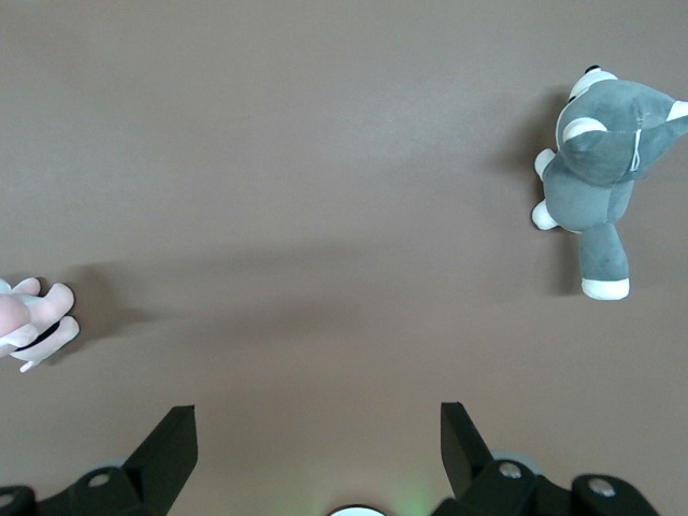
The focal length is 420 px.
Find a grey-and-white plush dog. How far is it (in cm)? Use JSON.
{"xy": [602, 173], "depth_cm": 46.8}
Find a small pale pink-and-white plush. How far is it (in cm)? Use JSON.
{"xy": [32, 324], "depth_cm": 56.5}
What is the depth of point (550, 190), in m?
0.55
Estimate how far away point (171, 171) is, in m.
0.60
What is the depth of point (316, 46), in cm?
56.6
